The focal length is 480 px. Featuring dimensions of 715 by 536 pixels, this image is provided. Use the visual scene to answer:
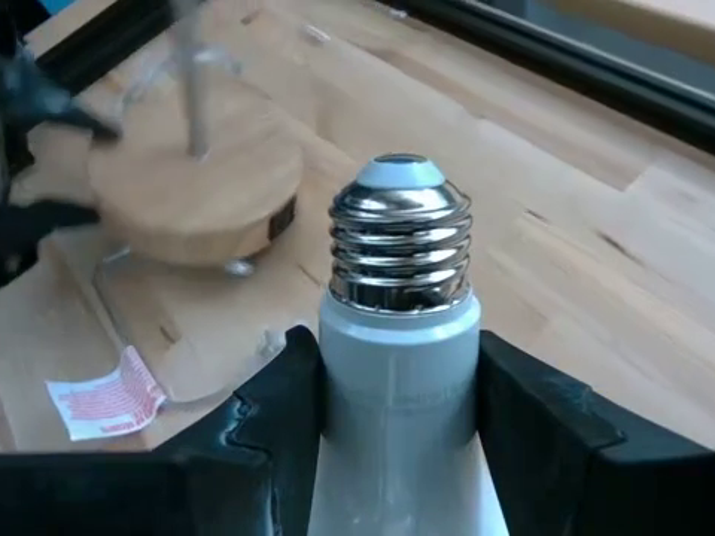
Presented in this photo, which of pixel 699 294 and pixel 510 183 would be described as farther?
pixel 510 183

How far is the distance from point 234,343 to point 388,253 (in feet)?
0.829

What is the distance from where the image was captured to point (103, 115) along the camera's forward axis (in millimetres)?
471

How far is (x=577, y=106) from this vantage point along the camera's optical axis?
344 millimetres

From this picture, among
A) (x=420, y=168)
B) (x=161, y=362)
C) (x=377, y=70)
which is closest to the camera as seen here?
(x=420, y=168)

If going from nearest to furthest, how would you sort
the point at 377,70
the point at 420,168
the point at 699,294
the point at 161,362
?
the point at 420,168
the point at 699,294
the point at 161,362
the point at 377,70

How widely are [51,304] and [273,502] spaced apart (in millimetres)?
381

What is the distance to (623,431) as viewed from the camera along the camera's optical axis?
2.47 inches

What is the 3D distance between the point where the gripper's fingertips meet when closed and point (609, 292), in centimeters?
21.5

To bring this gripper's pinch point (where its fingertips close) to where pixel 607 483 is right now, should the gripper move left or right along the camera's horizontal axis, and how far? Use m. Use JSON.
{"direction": "right", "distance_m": 0.020}

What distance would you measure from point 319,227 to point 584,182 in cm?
17.8

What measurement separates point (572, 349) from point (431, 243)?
0.218 metres

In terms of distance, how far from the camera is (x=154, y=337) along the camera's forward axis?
33.2 cm

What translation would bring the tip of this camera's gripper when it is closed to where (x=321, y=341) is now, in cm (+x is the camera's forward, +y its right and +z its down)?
(-1.5, -1.6, -0.5)

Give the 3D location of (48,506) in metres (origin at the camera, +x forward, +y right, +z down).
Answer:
(0.036, -0.023, 0.018)

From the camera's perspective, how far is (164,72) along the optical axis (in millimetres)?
484

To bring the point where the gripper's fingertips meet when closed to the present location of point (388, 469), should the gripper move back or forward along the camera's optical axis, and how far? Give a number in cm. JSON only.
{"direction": "back", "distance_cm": 2.0}

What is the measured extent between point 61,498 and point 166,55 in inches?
21.72

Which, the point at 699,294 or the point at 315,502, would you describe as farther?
the point at 699,294

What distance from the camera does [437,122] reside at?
367 mm

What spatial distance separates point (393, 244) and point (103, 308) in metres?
0.335

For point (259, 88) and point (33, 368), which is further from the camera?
point (259, 88)

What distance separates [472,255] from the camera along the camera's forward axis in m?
0.307

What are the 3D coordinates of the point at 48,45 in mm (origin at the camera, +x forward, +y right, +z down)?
(557, -361, -260)

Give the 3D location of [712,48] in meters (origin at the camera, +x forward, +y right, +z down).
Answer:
(0.334, 0.244, -0.151)

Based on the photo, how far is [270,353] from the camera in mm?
306

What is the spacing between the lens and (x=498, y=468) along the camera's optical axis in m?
0.086
